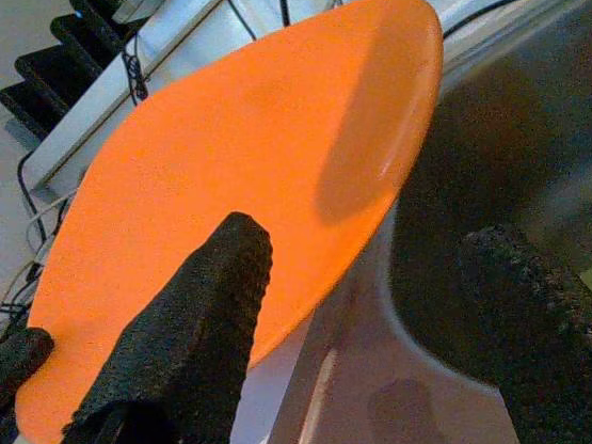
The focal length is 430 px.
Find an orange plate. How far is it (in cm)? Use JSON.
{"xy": [297, 131], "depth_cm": 19.9}
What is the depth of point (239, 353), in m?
0.078
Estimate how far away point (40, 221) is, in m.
0.717
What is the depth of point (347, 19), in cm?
21.6
